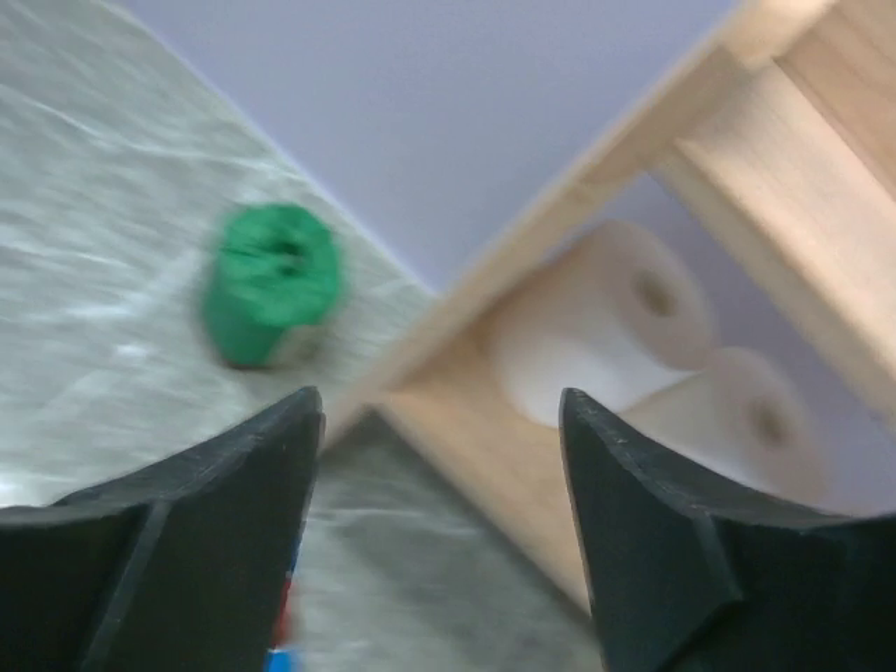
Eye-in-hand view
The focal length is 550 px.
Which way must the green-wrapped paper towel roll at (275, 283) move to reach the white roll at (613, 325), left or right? Right
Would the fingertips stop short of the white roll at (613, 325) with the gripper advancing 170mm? No
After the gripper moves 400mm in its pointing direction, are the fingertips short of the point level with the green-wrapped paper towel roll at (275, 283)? No
